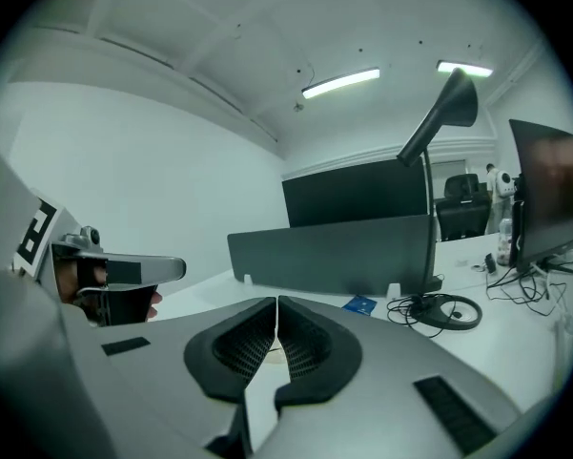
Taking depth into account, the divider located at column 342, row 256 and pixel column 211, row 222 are 1.53 meters apart.
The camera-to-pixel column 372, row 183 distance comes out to 0.51 meters.
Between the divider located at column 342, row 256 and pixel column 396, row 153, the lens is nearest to the divider located at column 342, row 256.
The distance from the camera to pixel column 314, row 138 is 3.04 meters.
